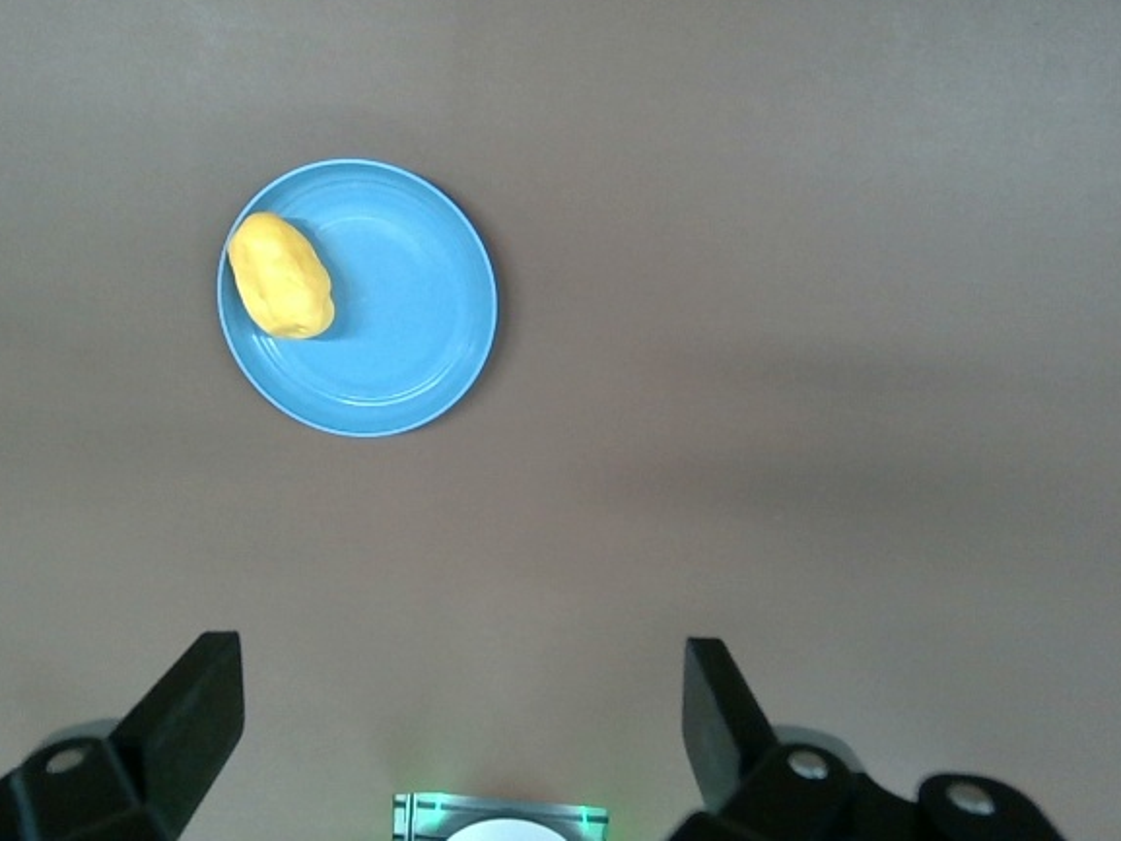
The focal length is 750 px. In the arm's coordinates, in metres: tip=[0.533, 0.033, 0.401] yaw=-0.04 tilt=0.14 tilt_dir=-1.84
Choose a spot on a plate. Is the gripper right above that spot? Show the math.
Plate: at (405, 346)
Spot straight below the gripper: (516, 320)
Gap right in the picture ≈ -0.082 m
Gap up in the picture ≈ -0.018 m
Picture right, in the arm's axes = (cos(yaw), sin(yaw)) = (cos(-0.04), sin(-0.04)) = (0.999, -0.040)
Picture up, in the arm's axes = (-sin(yaw), cos(yaw)) = (0.040, 0.999)
Move = gap right * picture right + gap up * picture up = -0.082 * (0.999, -0.040) + (-0.018) * (0.040, 0.999) = (-0.083, -0.015) m
Goal = tip + move = (0.533, 0.033) + (-0.083, -0.015) = (0.450, 0.018) m
Distance to move = sqrt((-0.083)^2 + (-0.015)^2) = 0.084 m
Lined up (within 0.02 m)? 0.084 >= 0.02, so no
